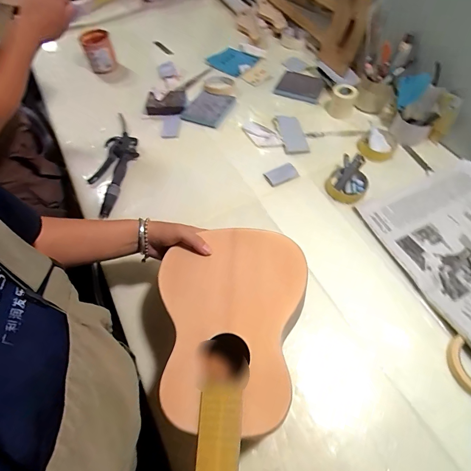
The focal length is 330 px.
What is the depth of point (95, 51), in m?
0.92
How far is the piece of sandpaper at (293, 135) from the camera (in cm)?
78.0
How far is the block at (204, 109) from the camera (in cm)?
84.7
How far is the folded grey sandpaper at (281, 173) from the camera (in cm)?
71.9
